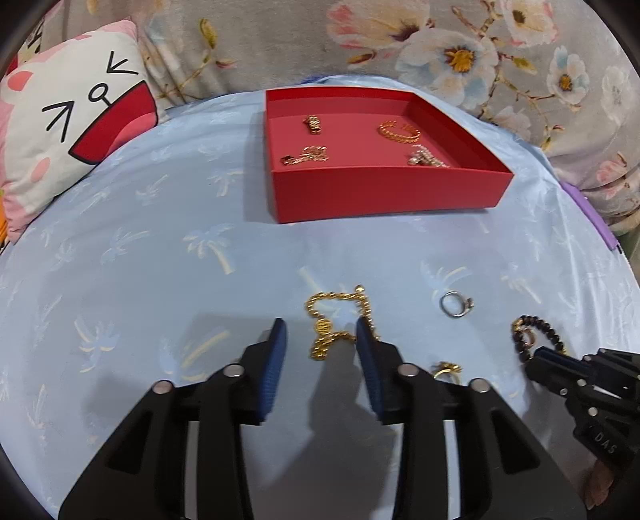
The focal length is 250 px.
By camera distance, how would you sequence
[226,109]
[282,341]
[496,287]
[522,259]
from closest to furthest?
1. [282,341]
2. [496,287]
3. [522,259]
4. [226,109]

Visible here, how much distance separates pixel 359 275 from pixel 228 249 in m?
0.093

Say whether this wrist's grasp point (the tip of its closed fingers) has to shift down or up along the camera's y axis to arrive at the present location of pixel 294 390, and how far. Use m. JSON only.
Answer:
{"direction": "down", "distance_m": 0.030}

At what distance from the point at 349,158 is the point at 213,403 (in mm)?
260

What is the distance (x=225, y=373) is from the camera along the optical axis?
0.236 ft

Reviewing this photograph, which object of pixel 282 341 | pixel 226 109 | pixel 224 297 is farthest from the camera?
pixel 226 109

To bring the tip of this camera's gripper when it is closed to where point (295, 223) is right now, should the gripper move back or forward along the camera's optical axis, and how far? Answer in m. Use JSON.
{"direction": "forward", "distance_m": 0.060}

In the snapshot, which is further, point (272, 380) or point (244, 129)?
point (244, 129)

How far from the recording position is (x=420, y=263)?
174mm

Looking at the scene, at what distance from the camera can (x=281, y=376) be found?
11.4 cm

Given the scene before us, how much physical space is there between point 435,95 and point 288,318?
0.513 m

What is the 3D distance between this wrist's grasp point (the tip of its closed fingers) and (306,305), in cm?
1.7

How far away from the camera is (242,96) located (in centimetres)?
36.5

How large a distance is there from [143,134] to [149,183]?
153 millimetres

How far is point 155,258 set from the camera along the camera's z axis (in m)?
0.154

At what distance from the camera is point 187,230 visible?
176 mm

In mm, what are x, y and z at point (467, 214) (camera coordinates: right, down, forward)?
(156, -48, 225)

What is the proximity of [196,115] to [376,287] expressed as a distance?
0.359 meters

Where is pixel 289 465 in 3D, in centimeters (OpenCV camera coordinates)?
(-1.4, 9.6, 8.3)

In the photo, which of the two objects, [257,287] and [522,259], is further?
[522,259]

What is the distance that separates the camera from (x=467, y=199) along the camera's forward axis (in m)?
0.204

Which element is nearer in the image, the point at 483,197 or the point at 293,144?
the point at 483,197

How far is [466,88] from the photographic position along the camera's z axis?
351 millimetres

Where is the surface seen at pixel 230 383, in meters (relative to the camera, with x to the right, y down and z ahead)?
(-0.029, 0.040, 0.067)

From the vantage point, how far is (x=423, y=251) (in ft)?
0.595

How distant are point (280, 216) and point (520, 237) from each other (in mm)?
264

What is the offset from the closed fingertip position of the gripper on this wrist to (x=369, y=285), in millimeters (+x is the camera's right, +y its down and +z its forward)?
(32, -18, 27)
